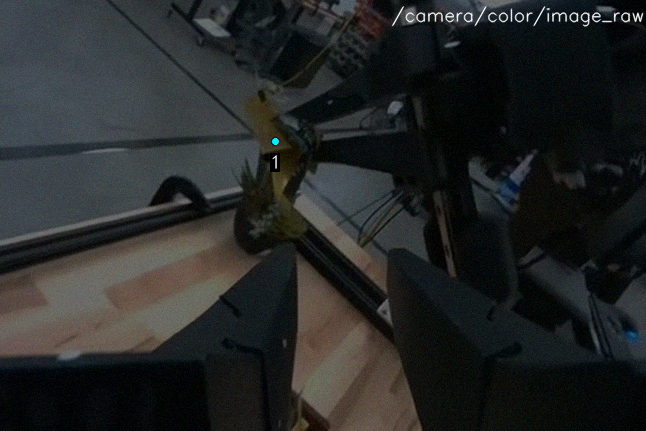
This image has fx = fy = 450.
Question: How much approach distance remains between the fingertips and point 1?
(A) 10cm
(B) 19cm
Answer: A

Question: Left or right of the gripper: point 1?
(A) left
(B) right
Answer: A

